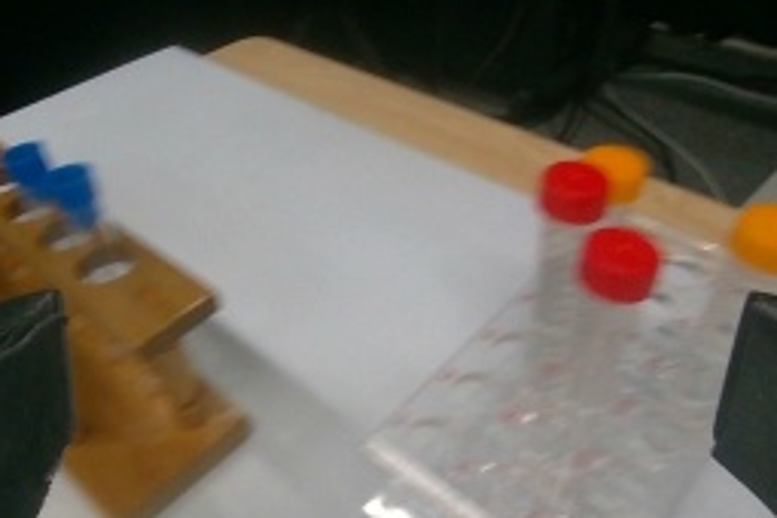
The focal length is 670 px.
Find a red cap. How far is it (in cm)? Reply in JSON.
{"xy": [620, 254], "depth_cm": 17.3}
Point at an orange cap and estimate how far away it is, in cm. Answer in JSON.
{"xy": [775, 236], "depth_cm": 18.4}
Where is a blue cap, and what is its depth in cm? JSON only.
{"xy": [68, 184], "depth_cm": 22.6}
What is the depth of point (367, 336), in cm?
33.0
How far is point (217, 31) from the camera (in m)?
1.445
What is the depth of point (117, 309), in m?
0.231
